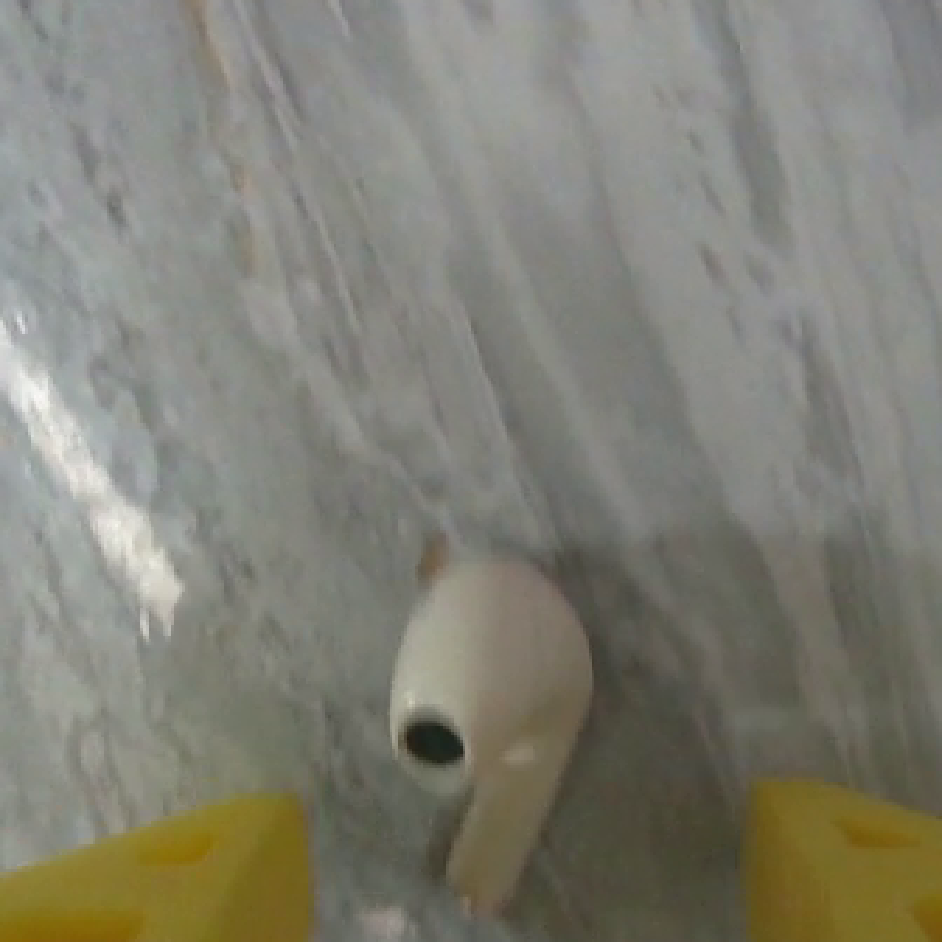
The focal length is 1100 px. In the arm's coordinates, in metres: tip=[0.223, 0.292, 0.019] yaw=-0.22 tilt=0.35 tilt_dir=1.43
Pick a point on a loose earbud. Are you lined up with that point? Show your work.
Loose earbud: pixel (489, 691)
Where the gripper would land: (527, 838)
Offset right in the image ≈ -0.003 m
Offset up in the image ≈ 0.017 m
Image right, in the arm's axes = (cos(yaw), sin(yaw)) = (cos(-0.22), sin(-0.22)) = (0.976, -0.218)
Image up, in the arm's axes = (-sin(yaw), cos(yaw)) = (0.218, 0.976)
Move = offset right · image right + offset up · image up = -0.003 · (0.976, -0.218) + 0.017 · (0.218, 0.976) = (0.001, 0.017) m
New position = tip + move = (0.223, 0.292) + (0.001, 0.017) = (0.224, 0.309) m
Distance to move = √(0.001² + 0.017²) = 0.017 m
Lined up (within 0.02 m)? 0.017 < 0.02, so yes
